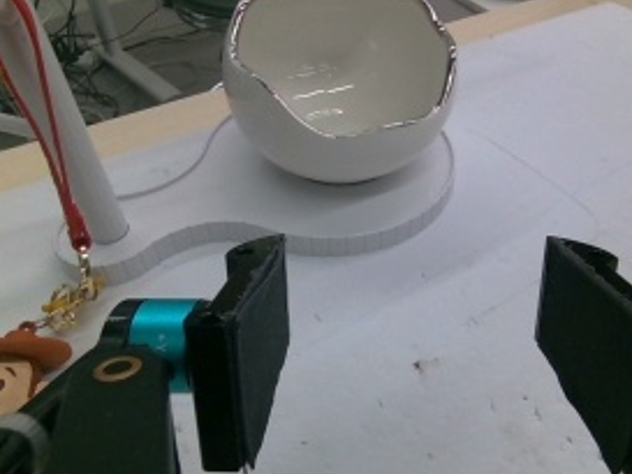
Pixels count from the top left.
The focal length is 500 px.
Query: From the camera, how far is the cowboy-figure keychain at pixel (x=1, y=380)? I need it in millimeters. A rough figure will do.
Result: 221
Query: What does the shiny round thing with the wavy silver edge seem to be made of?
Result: It seems to be made of glazed ceramic.
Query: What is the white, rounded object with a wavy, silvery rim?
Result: A bowl
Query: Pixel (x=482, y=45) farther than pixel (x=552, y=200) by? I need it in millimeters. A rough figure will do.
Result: 153
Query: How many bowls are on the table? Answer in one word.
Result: One
